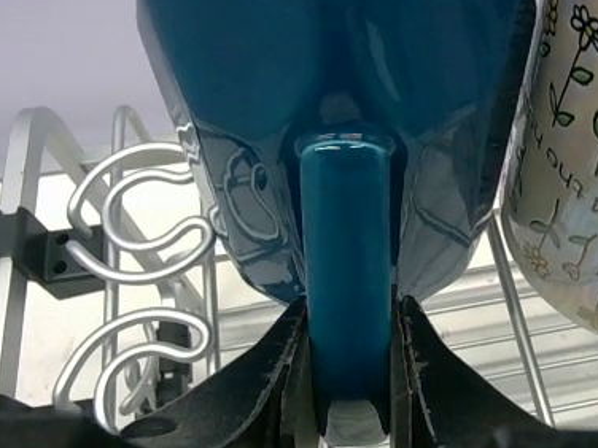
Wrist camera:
distance between the surface at (493, 374) and the surface at (584, 35) - 33.7 centimetres.
depth at the surface at (135, 204) - 50.6 centimetres.
measured depth of the surface at (566, 145) - 11.8 centimetres.
